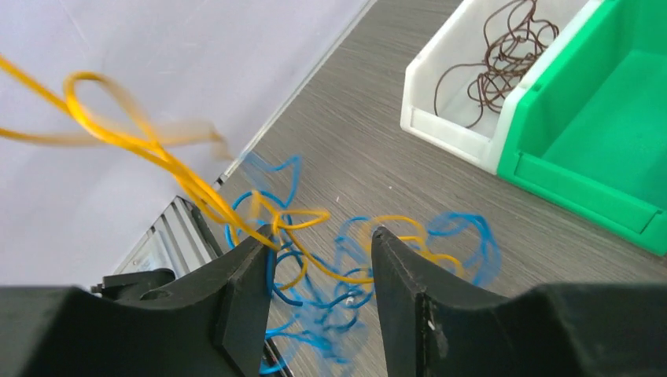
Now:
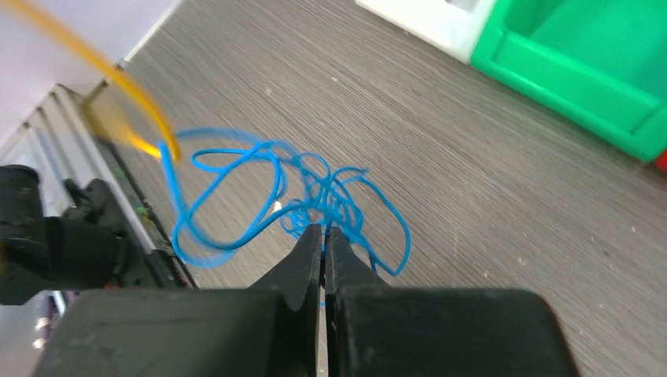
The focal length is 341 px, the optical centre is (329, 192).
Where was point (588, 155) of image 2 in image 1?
[616, 248]
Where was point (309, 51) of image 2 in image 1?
[368, 165]
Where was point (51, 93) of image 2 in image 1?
[171, 203]
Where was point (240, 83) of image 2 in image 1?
[315, 192]
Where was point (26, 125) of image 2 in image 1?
[152, 229]
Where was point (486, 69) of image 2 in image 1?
[511, 180]
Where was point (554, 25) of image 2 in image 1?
[568, 137]
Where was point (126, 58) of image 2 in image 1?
[226, 173]
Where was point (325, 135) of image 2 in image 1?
hidden
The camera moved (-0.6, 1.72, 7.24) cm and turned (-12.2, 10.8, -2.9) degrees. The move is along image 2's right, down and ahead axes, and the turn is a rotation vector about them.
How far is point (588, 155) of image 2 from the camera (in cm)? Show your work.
Match in image 1: (616, 248)
Lens distortion: small
Without the rotation = (616, 248) rotated by (12.2, -10.8, 2.9) degrees = (516, 183)
Shift in x = 516 - 588 = -72 px
Pixels from centre = 516 - 329 = 187 px
Depth = (focal length * move right - pixels from centre * move ahead) / shift = (341 * (-0.6) - 187 * 7.24) / (-72) = (-204.6 - 1353.88) / (-72) = -1558.48 / (-72) = 21.6 cm
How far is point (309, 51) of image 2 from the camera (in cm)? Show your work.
Match in image 1: (368, 165)
Lens distortion: small
Without the rotation = (368, 165) rotated by (12.2, -10.8, 2.9) degrees = (307, 90)
Shift in y = 90 - 51 = 39 px
Pixels from centre = 90 - 192 = -102 px
Depth = (focal length * move down - pixels from centre * move ahead) / shift = (341 * 1.72 - (-102) * 7.24) / 39 = (586.52 - (-738.48)) / 39 = 1325 / 39 = 34.0 cm
